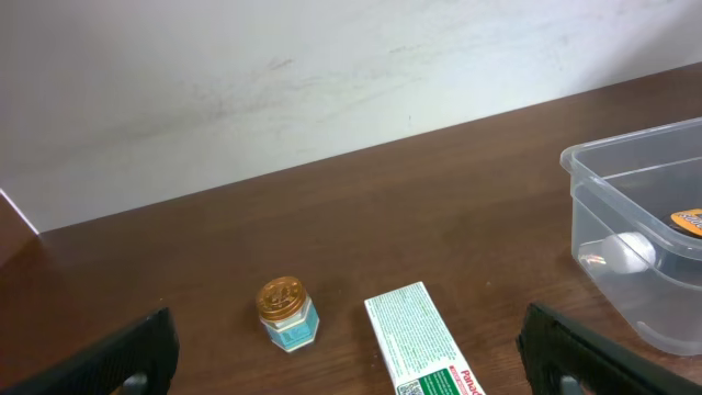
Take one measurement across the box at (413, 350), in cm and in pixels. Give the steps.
Physical size ≈ 4.7 cm
Edge pixels: (385, 361), (451, 337)
Size in the image = √((451 − 385)² + (361 − 337)²) = 70 px
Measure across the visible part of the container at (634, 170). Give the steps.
Physical size ≈ 14.0 cm
Edge pixels: (631, 134), (631, 325)
Size in the image = 325 − 134 = 191 px
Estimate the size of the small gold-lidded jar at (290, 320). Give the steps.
Physical size ≈ 6.0 cm
Edge pixels: (271, 280), (303, 345)
Size in the image = √((303 − 271)² + (345 − 280)²) = 72 px
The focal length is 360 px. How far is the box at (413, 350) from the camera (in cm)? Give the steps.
Depth = focal length × physical size ÷ size in the image = 360 × 4.7 ÷ 70 = 24.2 cm
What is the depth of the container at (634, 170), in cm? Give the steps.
Depth = focal length × physical size ÷ size in the image = 360 × 14.0 ÷ 191 = 26.4 cm
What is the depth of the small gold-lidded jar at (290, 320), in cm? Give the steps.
Depth = focal length × physical size ÷ size in the image = 360 × 6.0 ÷ 72 = 30.0 cm
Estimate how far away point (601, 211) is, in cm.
24.7
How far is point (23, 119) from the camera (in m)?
0.543
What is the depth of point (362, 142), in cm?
61.7
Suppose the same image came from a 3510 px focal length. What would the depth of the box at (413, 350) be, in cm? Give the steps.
Depth = focal length × physical size ÷ size in the image = 3510 × 4.7 ÷ 70 = 235.7 cm
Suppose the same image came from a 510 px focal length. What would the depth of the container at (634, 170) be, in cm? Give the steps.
Depth = focal length × physical size ÷ size in the image = 510 × 14.0 ÷ 191 = 37.4 cm
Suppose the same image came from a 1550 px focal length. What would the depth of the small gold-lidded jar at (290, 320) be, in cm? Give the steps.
Depth = focal length × physical size ÷ size in the image = 1550 × 6.0 ÷ 72 = 129.2 cm
